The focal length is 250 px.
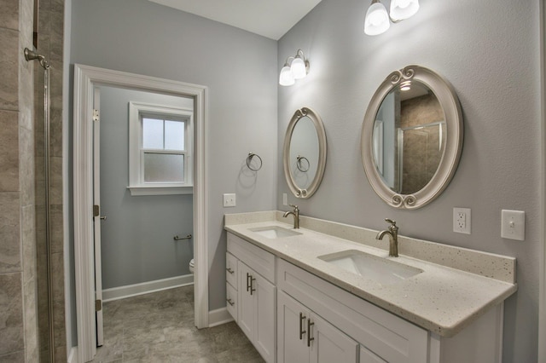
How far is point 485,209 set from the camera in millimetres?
1099

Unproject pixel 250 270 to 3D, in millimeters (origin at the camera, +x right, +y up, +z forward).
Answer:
(-167, -657, 1853)

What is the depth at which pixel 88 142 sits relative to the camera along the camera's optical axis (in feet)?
5.90

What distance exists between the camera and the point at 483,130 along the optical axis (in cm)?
111

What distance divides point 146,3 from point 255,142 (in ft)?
4.61

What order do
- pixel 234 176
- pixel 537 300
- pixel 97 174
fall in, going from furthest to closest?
pixel 234 176 → pixel 97 174 → pixel 537 300

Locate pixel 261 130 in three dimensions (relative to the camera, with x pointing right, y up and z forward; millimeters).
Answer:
(-114, 504, 2498)

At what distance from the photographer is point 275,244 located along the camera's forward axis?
5.26 feet

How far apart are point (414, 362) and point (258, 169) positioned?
1.92 m

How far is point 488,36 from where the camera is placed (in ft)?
3.59

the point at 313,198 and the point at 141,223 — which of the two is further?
the point at 141,223

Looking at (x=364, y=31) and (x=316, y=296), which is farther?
(x=364, y=31)

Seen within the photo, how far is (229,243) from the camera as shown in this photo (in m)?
2.25

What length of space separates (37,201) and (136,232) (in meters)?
1.78

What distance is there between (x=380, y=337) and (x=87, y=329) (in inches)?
79.6

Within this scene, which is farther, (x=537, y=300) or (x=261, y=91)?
(x=261, y=91)

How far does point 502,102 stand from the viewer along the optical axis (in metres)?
1.06

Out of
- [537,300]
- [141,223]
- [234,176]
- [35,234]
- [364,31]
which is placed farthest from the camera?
[141,223]

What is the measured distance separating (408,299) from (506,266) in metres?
0.50

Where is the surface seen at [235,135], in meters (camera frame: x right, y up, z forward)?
(-0.36, 0.43, 2.36)

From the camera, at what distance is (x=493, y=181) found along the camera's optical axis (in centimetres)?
108

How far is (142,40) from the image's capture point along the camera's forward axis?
199 centimetres

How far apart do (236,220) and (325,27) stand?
1.78 m
